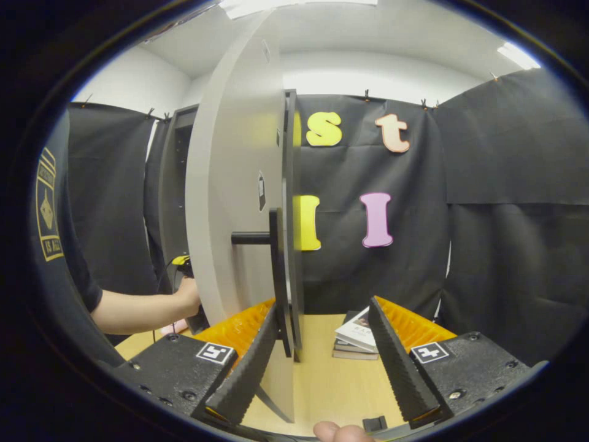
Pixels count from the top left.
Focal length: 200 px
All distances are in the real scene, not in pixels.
What distance is there between point (x=414, y=108) and point (x=456, y=293)? Roughly is fine.
Answer: Somewhere around 123 centimetres.
I want the one farther from the camera, point (x=472, y=323) or point (x=414, y=108).
Answer: Looks like point (x=414, y=108).
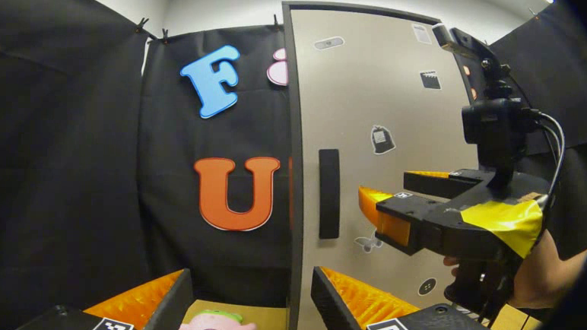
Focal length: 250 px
What distance is there between point (x=378, y=282) and point (x=436, y=296)? Roughly is fine.
Answer: Somewhere around 18 centimetres.
I want the one farther from the camera, point (x=361, y=184) or point (x=280, y=262).
Answer: Looks like point (x=280, y=262).
